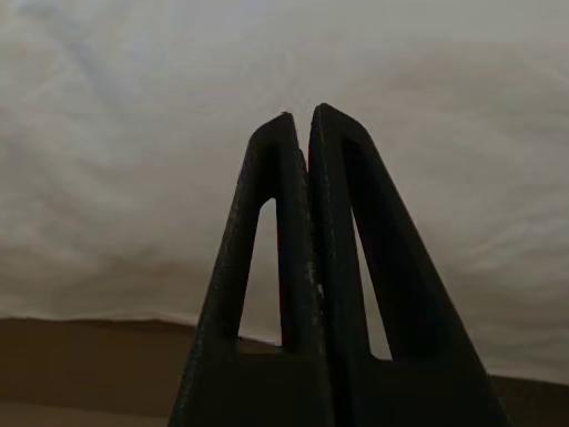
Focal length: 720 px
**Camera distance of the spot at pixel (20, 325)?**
about 77.3 centimeters

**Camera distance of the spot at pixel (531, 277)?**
about 42.5 centimeters

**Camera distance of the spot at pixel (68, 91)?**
about 42.2 centimeters

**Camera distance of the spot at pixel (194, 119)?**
about 41.0 centimeters

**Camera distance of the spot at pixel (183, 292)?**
about 46.0 centimeters

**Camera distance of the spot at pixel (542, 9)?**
about 41.5 centimeters

